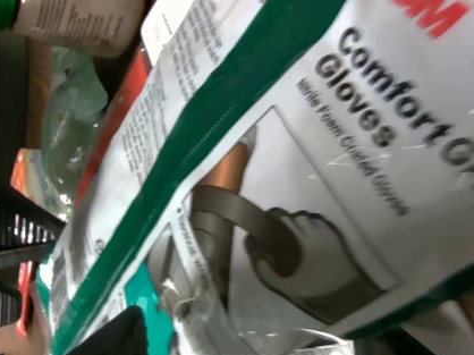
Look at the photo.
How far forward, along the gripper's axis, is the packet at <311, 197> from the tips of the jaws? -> About 0.9 centimetres
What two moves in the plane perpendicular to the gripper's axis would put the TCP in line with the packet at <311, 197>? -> Right: 1.6 centimetres / up: 3.6 centimetres
